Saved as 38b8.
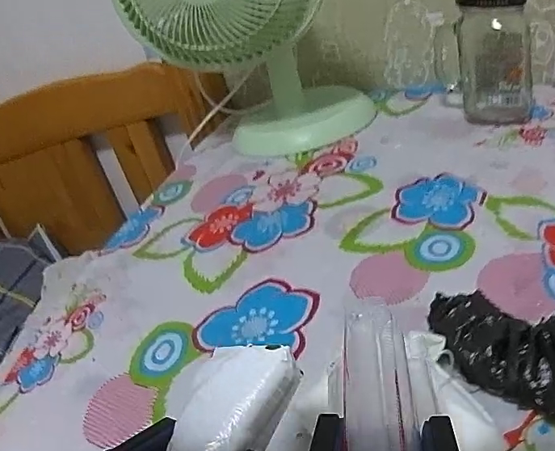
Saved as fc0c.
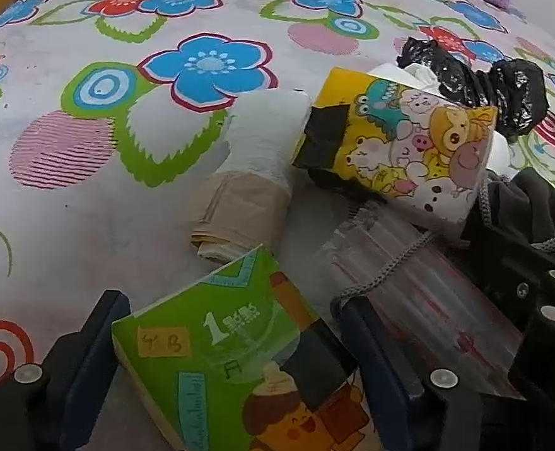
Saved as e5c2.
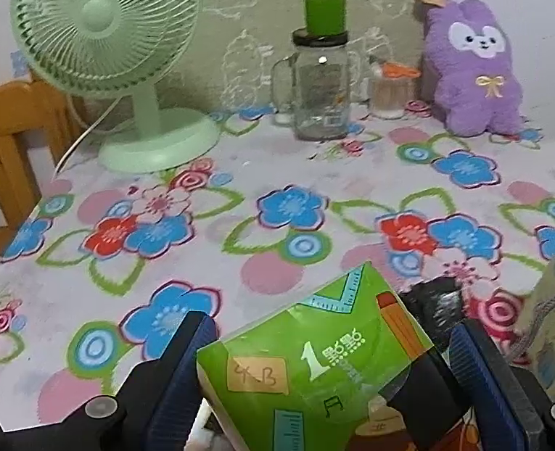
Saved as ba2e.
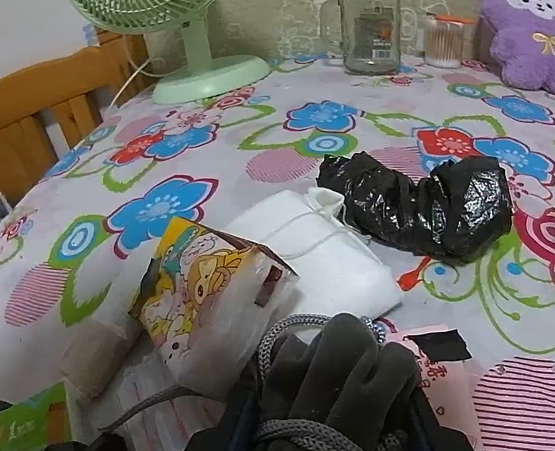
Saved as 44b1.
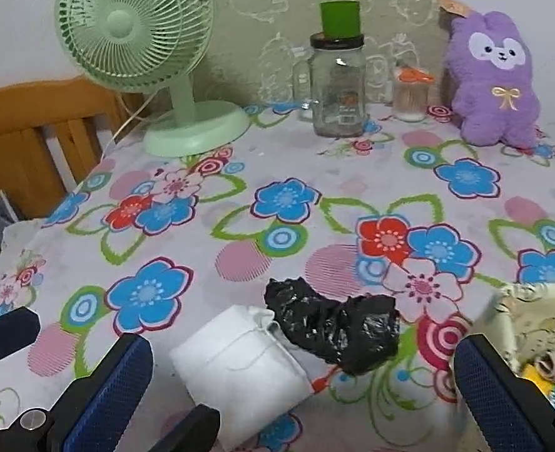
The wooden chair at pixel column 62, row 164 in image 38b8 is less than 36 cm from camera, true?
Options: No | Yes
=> No
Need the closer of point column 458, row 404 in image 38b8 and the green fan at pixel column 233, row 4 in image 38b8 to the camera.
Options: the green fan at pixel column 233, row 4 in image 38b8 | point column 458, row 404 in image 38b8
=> point column 458, row 404 in image 38b8
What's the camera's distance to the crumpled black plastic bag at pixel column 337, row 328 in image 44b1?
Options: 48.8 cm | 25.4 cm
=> 25.4 cm
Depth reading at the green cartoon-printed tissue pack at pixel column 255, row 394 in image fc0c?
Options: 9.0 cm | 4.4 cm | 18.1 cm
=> 9.0 cm
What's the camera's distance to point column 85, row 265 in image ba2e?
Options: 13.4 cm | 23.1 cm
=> 23.1 cm
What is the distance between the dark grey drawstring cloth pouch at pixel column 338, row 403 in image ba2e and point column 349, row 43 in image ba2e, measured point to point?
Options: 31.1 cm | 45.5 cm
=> 45.5 cm
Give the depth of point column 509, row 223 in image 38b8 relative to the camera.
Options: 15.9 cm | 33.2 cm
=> 33.2 cm
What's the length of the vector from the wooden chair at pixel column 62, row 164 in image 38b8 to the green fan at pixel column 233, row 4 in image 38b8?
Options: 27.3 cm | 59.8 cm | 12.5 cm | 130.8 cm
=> 59.8 cm
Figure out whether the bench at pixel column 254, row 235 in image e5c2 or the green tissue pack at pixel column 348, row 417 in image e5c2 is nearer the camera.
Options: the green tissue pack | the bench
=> the green tissue pack
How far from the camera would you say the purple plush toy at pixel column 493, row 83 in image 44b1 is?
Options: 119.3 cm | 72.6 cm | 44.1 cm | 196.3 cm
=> 44.1 cm
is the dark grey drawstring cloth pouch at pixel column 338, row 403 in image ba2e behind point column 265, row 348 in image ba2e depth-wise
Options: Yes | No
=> No
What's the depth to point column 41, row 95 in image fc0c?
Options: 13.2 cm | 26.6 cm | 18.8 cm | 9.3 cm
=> 18.8 cm
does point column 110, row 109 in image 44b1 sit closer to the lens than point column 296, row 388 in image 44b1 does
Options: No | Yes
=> No
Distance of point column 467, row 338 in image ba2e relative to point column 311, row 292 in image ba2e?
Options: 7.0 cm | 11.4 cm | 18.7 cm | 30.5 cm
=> 7.0 cm
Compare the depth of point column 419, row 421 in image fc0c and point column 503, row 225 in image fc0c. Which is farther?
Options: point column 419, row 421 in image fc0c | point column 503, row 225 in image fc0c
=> point column 503, row 225 in image fc0c
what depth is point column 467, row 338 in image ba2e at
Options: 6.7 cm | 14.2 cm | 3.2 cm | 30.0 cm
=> 14.2 cm
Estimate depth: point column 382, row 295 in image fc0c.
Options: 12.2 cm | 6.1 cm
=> 12.2 cm
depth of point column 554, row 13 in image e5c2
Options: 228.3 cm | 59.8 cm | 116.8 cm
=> 59.8 cm
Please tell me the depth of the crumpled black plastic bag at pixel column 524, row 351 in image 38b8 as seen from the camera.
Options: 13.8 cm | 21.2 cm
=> 21.2 cm
